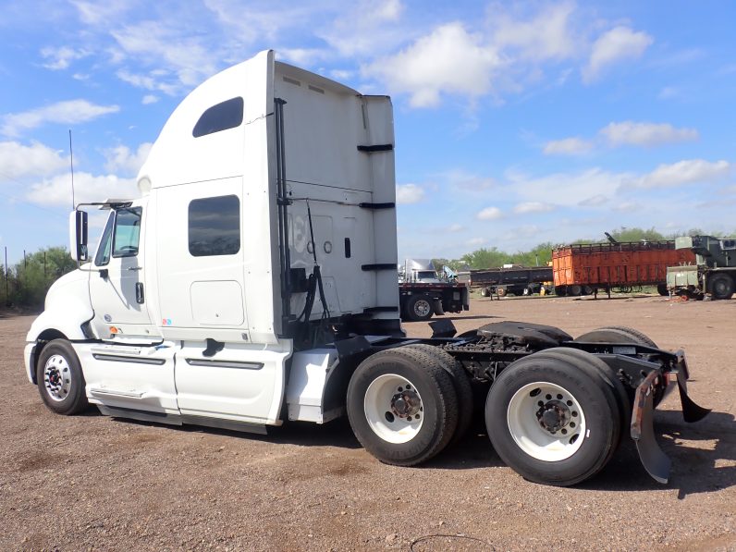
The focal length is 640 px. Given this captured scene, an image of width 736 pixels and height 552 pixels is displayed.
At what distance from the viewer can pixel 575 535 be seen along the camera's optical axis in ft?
12.9

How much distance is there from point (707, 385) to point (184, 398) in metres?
6.63

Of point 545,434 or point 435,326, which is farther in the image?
point 435,326

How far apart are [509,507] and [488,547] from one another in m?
0.67

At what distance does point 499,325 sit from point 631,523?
232cm

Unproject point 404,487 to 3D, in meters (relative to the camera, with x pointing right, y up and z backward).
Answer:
(0.29, -1.66, -4.99)

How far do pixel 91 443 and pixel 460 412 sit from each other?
4046 mm

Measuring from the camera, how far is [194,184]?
265 inches

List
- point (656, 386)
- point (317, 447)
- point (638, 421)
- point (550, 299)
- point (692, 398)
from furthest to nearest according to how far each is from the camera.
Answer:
point (550, 299)
point (692, 398)
point (317, 447)
point (656, 386)
point (638, 421)

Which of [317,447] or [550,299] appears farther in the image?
[550,299]

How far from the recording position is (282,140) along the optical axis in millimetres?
6289

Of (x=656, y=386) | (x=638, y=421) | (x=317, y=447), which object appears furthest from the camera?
(x=317, y=447)

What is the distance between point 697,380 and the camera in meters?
8.74

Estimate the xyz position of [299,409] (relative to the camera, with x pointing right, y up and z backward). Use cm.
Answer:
(-66, -127, -609)

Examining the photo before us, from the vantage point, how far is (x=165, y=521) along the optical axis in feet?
14.7

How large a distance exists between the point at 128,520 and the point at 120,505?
36 centimetres

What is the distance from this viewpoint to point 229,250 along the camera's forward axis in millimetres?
6441

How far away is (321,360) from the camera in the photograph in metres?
6.09

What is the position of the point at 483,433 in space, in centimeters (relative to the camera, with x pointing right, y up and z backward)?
(117, -160, -649)

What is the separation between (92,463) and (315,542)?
302 centimetres

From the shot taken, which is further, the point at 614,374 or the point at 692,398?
the point at 692,398

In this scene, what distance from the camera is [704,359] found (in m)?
10.6

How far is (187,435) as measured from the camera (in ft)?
23.1
